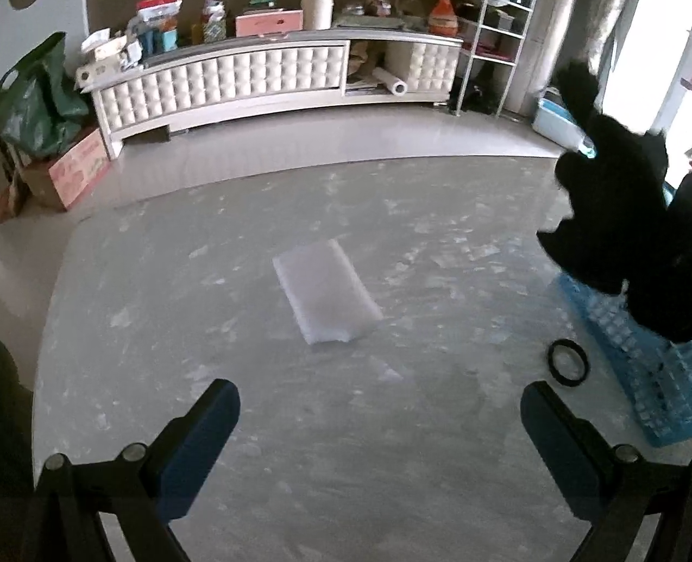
- So how far is point (446, 21) from point (256, 69) in mm?
- 864 millimeters.
- In this image, which is closer: point (446, 21) or point (285, 557)?
- Point (285, 557).
- What's the length of the vector from point (508, 422) to point (285, 557) in mm?
- 181 millimeters.
- Give the 3D distance separating point (139, 390) and point (465, 280). [mm]
- 290 millimeters.
- How far away from the viewer does point (508, 422) sit in mm?
- 208 millimeters.
- Point (316, 73) and point (465, 280): which one is nearer to the camera?
- Point (465, 280).
